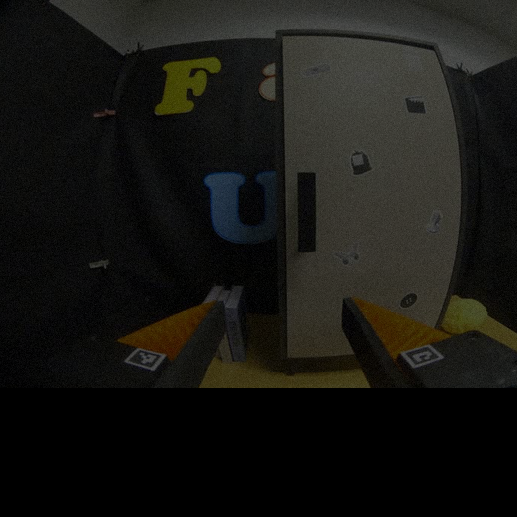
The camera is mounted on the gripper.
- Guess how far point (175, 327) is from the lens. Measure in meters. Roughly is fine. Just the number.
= 0.11
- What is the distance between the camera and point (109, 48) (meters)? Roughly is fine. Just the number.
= 0.76
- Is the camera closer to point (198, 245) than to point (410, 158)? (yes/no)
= No.
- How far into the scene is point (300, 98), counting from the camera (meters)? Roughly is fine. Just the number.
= 0.41
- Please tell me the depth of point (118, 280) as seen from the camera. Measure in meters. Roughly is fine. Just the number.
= 0.89
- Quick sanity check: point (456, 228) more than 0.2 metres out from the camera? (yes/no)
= Yes.
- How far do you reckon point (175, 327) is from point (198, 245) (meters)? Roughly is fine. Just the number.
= 0.84
